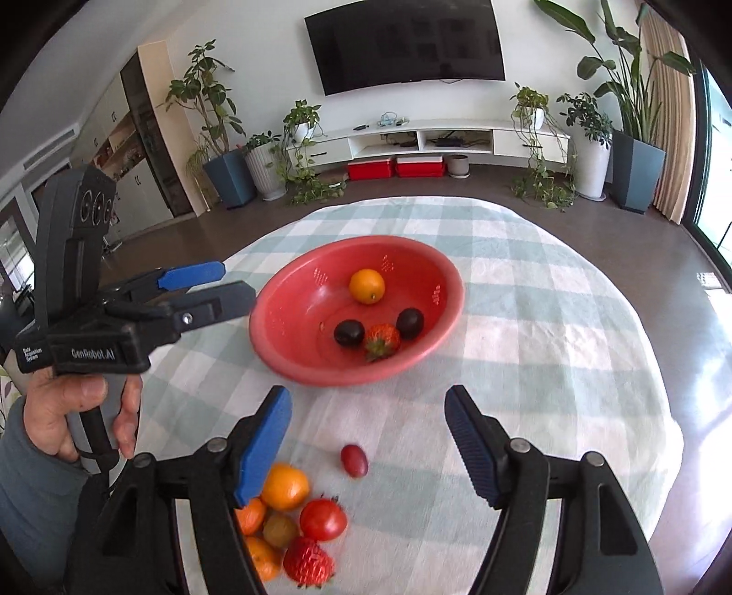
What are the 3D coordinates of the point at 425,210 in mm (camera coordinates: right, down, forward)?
(104, -190, 459)

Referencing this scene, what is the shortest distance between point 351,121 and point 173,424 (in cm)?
230.2

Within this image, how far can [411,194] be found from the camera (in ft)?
5.489

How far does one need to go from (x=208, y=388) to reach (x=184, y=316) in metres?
0.200

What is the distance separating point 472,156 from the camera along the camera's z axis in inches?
70.87

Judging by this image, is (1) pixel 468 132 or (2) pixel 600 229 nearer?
(2) pixel 600 229

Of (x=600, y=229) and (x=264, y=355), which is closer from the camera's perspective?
(x=264, y=355)

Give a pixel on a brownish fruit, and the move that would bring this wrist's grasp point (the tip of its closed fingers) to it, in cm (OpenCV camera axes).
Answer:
(280,530), offset (-6.0, 10.9, 1.7)

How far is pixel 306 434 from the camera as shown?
0.221 meters

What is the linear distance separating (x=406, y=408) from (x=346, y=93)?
7.549 ft

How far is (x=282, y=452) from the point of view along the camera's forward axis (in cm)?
21.1

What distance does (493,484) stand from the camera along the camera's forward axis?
61 mm

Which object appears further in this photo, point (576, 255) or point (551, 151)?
point (551, 151)

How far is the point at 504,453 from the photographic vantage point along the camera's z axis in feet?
0.228

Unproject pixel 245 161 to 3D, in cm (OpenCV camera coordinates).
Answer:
(-102.3, -132.8, 194.4)

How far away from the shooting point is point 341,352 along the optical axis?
0.905 feet

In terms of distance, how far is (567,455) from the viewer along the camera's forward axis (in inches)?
6.11

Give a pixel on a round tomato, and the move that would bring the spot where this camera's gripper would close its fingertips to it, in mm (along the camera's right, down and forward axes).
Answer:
(323, 520), offset (-29, 94, 17)

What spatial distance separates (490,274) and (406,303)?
0.114m
